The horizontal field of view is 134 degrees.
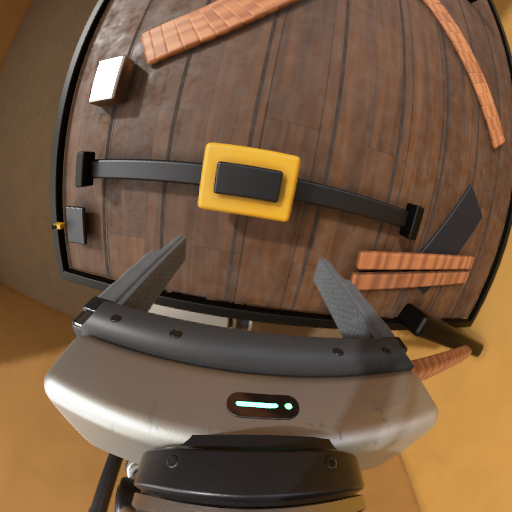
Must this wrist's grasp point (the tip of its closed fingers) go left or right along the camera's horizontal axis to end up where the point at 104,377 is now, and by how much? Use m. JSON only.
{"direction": "left", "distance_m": 0.037}

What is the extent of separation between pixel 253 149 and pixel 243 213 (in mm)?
122

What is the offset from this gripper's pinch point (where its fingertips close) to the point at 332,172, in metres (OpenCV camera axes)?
(0.186, -0.202, 0.264)

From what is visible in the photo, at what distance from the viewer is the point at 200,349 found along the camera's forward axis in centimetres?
6.4

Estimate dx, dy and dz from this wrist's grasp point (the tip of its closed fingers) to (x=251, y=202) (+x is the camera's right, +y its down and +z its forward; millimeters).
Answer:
(-5, -102, 187)

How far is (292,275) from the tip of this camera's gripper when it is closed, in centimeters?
37.6

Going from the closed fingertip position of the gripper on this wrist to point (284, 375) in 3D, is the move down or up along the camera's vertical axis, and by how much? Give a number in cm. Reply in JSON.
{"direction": "down", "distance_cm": 3.4}

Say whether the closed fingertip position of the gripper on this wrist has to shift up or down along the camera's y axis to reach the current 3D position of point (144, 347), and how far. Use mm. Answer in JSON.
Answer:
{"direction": "down", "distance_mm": 26}

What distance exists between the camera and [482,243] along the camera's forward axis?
534mm

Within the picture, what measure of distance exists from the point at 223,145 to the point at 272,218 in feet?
0.54

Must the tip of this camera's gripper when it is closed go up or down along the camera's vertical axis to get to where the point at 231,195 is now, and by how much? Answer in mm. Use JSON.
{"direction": "up", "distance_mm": 111}

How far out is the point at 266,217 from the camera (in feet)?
1.34

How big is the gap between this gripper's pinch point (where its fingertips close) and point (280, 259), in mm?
349

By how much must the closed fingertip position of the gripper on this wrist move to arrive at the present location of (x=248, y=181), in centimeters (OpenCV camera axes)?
(-0.9, -13.4, 16.0)

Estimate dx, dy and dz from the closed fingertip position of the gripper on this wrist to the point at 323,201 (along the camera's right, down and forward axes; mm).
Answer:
(151, -122, 242)

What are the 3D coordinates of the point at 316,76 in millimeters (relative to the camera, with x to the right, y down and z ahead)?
(145, -429, 384)

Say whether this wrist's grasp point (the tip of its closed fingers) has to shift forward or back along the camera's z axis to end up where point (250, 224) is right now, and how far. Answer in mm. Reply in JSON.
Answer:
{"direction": "forward", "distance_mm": 309}

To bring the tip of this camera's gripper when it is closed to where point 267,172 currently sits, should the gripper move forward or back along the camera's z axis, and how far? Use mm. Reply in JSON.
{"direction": "forward", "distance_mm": 154}

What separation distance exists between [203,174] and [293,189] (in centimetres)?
16.9

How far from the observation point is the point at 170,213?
0.50 metres
